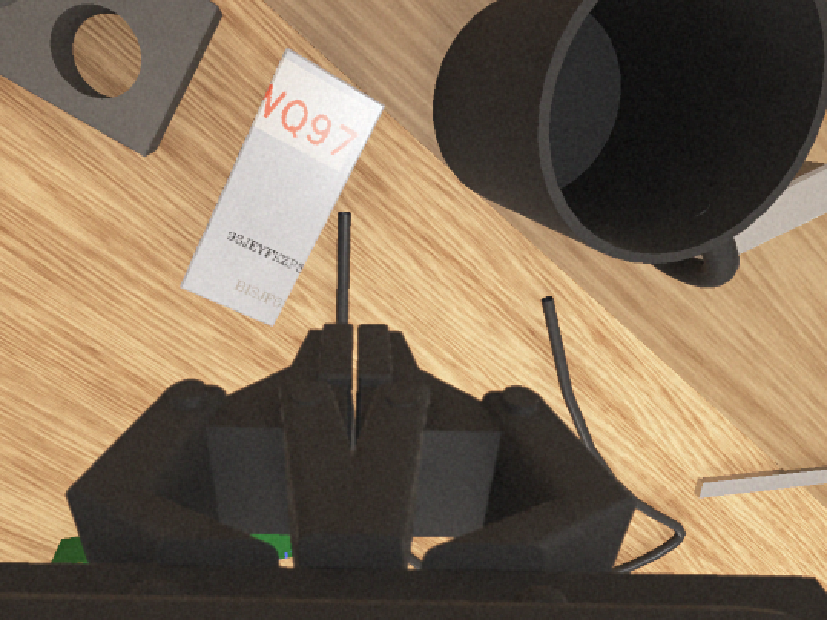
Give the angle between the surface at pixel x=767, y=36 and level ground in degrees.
90
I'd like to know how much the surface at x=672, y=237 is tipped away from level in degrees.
90
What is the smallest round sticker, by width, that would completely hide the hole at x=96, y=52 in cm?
2.8
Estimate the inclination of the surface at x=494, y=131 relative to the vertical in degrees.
0
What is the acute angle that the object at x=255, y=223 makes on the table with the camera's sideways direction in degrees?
60
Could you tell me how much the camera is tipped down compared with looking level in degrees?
65
